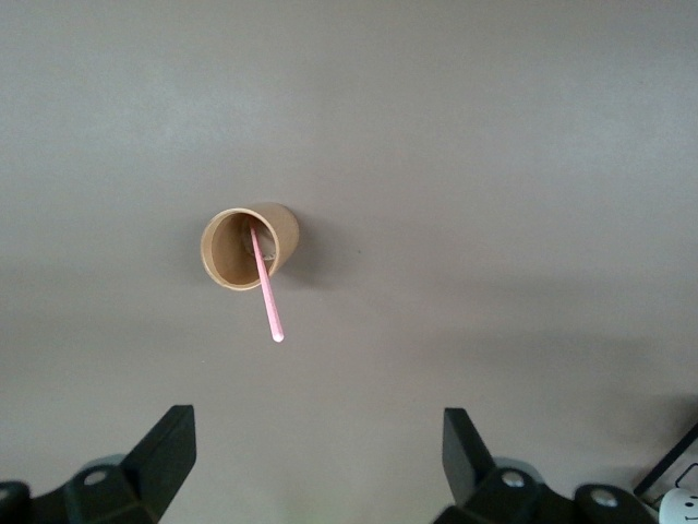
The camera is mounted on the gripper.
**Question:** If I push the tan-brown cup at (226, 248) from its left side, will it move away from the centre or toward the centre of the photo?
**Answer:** toward the centre

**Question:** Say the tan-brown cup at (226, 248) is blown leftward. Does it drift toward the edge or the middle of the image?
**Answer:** the edge

